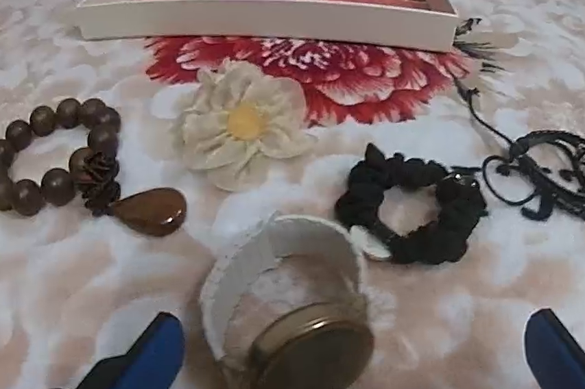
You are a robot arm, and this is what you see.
[request] If you ran np.fliplr on the photo, which side would the black scrunchie appear on, right or left?
[reply] Left.
[request] If the robot visits the watch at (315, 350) first and then the black scrunchie, which way does it travel between them, left or right?
[reply] Right.
[request] Applying a synthetic depth-of-field filter focused right near the lens, which would lose less detail, the black scrunchie or the watch?
[reply] The watch.
